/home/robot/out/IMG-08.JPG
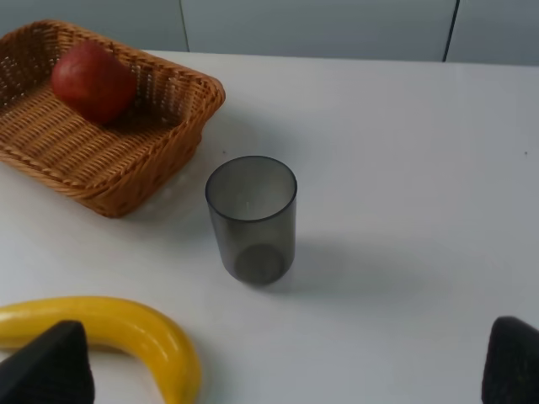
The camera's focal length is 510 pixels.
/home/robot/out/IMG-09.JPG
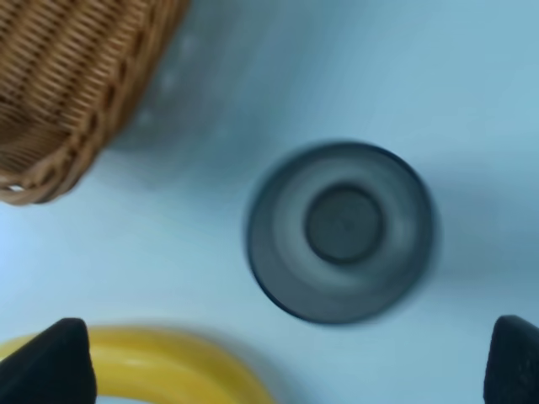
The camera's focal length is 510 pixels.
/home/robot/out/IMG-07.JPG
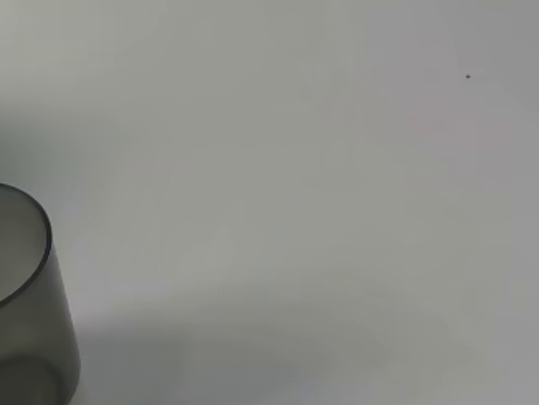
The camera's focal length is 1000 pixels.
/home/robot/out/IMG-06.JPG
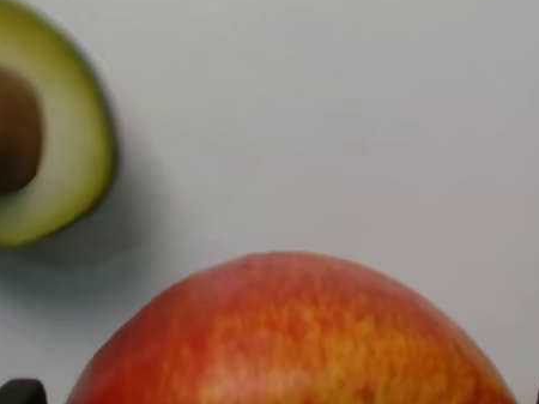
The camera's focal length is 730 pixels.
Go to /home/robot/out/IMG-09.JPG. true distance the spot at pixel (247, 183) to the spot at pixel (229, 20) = 9.5 centimeters
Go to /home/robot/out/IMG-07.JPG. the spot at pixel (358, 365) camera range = 43.8 centimeters
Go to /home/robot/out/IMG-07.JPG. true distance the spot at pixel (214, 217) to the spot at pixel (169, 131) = 6.9 centimeters
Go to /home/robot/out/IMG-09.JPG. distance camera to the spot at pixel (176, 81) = 30.2 centimeters
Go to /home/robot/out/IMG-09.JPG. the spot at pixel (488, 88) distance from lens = 28.3 centimeters
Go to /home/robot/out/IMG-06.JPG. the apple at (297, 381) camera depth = 9.3 centimeters
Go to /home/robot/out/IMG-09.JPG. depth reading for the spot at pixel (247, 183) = 29.7 centimeters
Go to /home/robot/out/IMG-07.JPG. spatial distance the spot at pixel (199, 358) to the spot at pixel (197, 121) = 15.6 centimeters
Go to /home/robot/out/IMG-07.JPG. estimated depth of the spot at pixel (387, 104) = 55.7 centimeters
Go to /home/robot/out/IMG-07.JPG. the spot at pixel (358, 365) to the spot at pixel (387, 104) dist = 17.4 centimeters
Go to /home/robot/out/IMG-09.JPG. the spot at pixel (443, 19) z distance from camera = 28.5 centimeters
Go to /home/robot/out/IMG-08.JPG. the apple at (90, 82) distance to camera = 50.8 centimeters
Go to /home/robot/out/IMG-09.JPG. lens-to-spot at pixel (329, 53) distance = 29.2 centimeters
